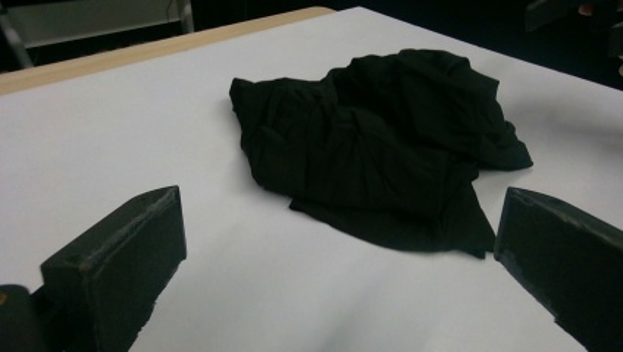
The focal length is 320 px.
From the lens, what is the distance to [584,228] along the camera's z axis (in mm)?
65

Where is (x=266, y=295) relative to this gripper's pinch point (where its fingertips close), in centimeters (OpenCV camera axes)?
(-3.5, 6.1, 6.8)

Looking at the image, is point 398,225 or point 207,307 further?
point 398,225

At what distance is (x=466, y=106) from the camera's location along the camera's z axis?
22.5cm

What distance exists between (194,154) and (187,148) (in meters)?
0.010

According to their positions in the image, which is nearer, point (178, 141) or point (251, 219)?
point (251, 219)

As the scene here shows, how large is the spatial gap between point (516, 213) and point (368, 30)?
0.524 m

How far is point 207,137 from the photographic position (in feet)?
0.925

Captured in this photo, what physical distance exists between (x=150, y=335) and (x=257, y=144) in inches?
5.59

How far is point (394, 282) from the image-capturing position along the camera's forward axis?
0.640 feet

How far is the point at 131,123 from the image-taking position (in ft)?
0.940

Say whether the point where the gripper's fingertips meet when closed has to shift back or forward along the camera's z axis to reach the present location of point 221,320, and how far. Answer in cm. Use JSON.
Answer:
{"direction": "forward", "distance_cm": 5.6}

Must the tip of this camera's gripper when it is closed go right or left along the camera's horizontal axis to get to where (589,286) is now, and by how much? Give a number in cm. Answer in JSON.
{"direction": "right", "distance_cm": 4.6}

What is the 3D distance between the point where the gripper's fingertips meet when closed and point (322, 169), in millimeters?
118

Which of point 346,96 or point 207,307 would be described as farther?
point 346,96

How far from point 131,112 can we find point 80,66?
0.546 feet

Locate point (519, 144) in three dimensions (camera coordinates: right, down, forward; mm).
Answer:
(187, -29, 286)

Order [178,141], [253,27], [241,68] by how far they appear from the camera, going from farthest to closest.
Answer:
1. [253,27]
2. [241,68]
3. [178,141]

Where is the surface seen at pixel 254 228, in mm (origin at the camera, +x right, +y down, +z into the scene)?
(-38, 35, 215)

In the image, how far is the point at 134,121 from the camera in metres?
0.290

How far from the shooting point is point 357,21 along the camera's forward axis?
56.2 cm

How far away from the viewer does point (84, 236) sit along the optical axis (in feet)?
0.199

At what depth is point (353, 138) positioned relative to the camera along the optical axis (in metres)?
0.234

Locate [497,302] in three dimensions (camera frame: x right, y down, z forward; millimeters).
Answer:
(112, 77, 192)

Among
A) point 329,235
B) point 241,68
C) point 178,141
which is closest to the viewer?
point 329,235

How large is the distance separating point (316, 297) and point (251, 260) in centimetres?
4.5

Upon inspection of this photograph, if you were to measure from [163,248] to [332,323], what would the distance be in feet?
0.412
